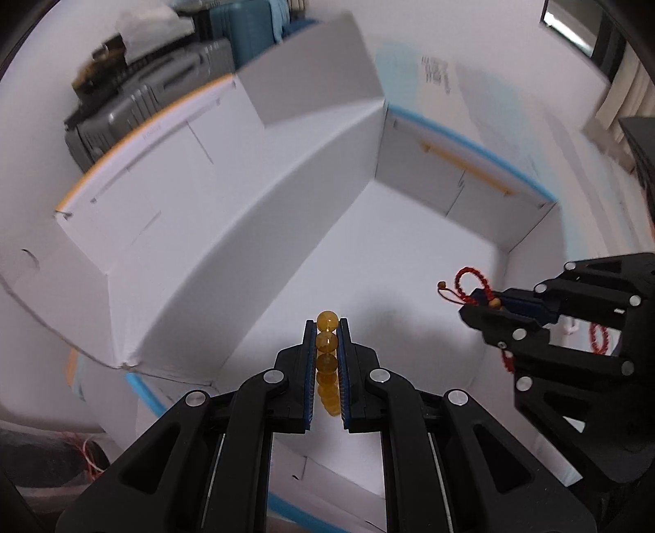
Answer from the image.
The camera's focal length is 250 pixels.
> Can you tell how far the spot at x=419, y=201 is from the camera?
The camera is 31.7 cm from the spot at x=419, y=201.
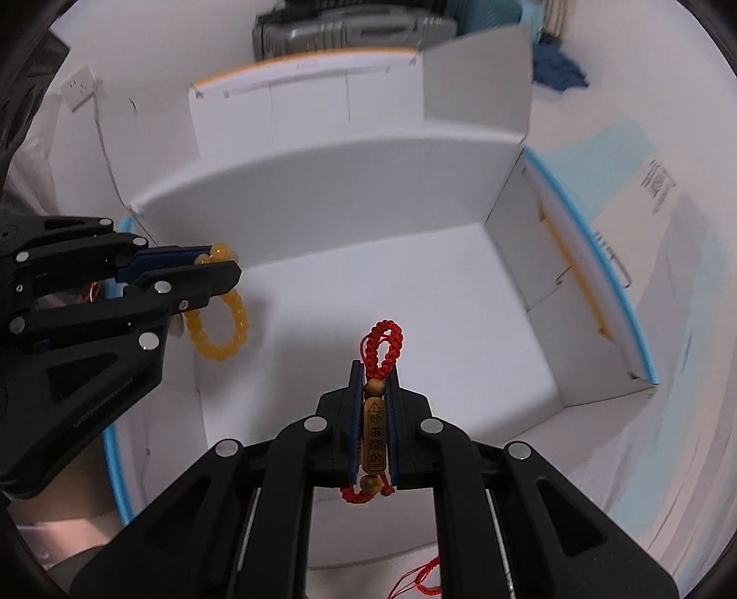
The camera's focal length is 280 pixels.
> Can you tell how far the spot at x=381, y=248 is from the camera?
The camera is 28.2 cm from the spot at x=381, y=248.
